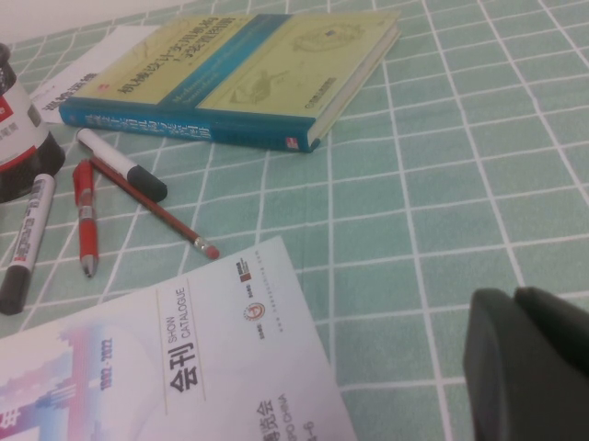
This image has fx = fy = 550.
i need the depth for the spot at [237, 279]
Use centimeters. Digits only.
29.5
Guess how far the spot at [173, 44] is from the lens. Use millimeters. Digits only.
554
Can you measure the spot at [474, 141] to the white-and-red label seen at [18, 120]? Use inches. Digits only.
13.0
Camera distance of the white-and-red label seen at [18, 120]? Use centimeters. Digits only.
42.1
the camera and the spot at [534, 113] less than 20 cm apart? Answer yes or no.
No
